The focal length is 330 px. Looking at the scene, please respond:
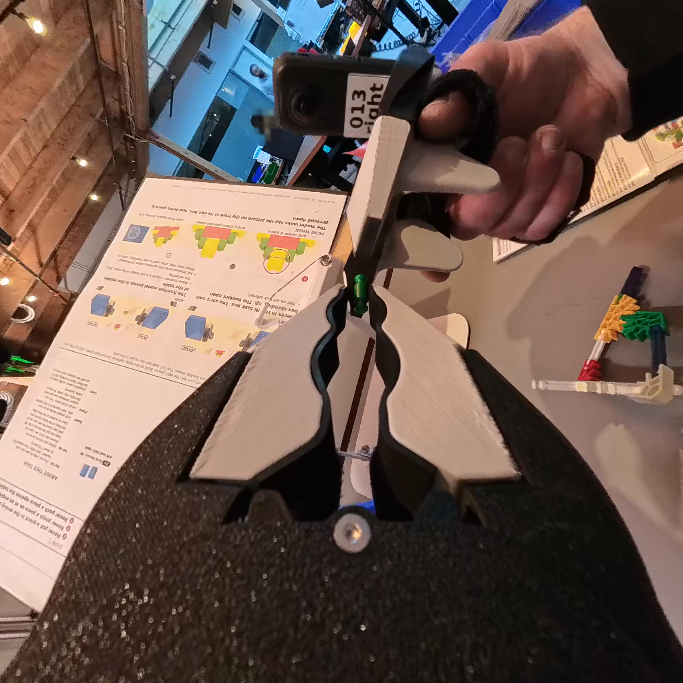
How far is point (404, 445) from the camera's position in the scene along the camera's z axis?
0.229ft

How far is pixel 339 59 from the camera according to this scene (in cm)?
19.3

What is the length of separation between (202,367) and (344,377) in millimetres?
281

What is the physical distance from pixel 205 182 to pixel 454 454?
440mm

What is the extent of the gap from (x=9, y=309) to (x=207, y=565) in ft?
23.545

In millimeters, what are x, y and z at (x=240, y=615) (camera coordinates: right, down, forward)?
(-13, 35, 46)

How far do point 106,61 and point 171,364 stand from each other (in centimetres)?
683.0

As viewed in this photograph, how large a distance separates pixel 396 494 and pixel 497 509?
0.082ft

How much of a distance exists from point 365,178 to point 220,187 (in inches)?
12.90

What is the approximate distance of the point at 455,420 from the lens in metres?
0.074

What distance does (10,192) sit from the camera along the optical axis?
14.535 feet

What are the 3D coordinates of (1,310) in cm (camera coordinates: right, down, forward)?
(-499.1, -49.3, 517.3)

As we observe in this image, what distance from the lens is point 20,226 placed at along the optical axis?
447.9cm

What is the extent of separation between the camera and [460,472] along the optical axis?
64 mm

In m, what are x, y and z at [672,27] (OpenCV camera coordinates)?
(0.160, -0.151, 0.139)

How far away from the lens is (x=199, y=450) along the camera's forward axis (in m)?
0.071

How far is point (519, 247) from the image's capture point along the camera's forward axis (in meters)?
0.330

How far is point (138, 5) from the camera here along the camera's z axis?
397.9 centimetres
